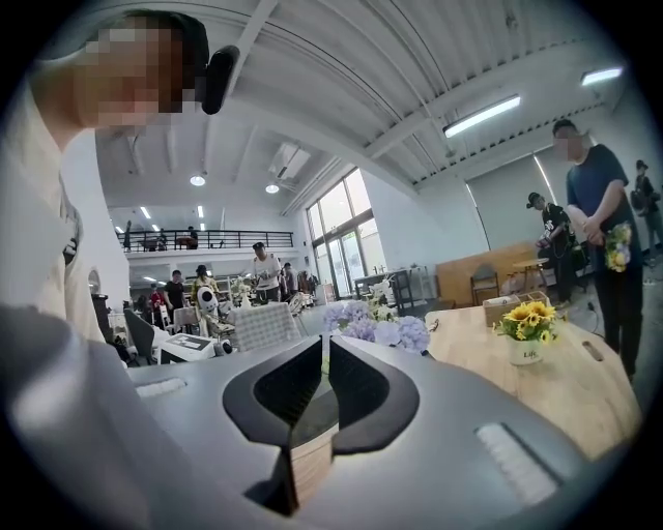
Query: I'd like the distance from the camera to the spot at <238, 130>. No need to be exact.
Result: 376 centimetres.
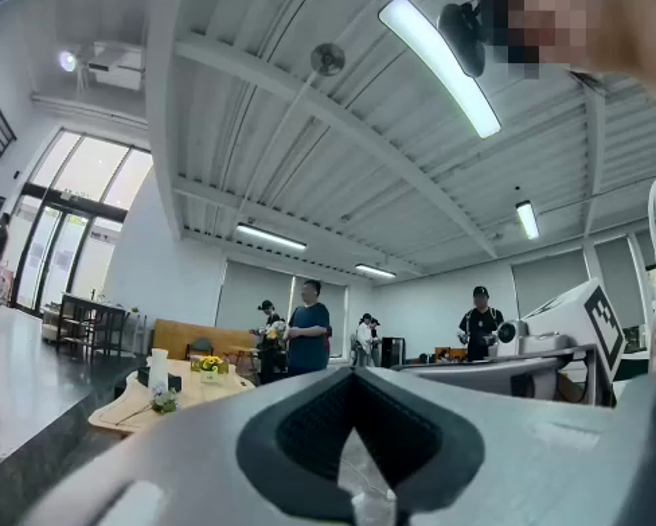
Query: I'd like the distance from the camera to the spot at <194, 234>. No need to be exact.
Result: 402 centimetres.
